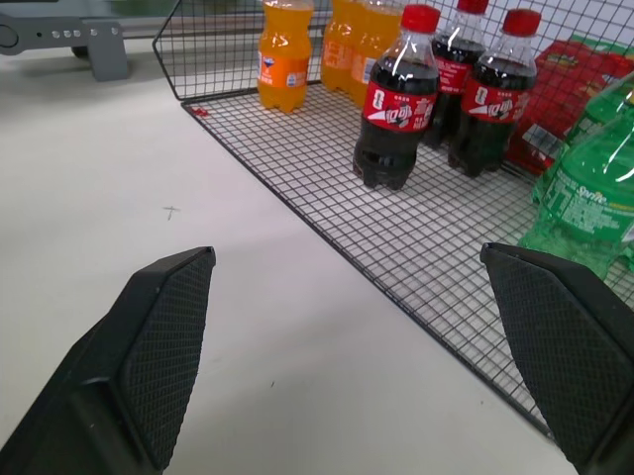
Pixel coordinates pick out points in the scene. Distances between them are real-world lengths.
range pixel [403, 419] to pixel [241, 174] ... 26.4 cm
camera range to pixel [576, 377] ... 6.8 cm
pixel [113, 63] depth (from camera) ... 50.8 cm
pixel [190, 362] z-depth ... 8.2 cm
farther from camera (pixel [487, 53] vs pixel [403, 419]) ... Pixel [487, 53]
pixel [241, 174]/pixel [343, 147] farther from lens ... Pixel [343, 147]
